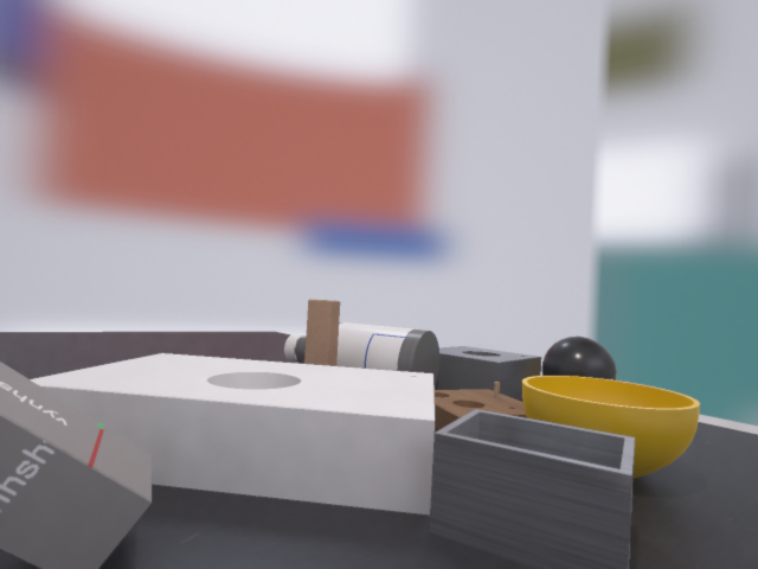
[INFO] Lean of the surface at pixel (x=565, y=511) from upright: 0 deg
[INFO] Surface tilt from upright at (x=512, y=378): 0 deg
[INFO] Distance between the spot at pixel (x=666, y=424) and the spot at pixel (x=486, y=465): 4.6 inches
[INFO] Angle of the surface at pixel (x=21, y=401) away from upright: 53 deg
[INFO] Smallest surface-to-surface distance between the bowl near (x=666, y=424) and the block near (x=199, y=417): 2.2 inches
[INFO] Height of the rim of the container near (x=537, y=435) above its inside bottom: 1.4 inches
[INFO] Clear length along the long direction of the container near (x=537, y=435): 2.5 inches
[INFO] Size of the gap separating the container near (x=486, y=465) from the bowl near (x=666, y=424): 1.3 inches
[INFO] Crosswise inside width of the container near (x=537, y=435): 1.8 inches
